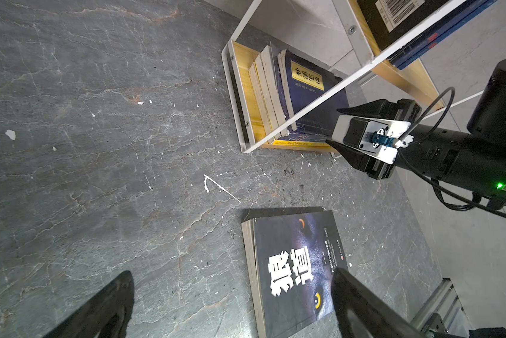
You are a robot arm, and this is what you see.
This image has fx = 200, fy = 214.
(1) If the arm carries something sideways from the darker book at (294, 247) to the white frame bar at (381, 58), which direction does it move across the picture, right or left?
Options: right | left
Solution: right
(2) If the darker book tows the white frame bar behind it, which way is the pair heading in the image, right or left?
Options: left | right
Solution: left
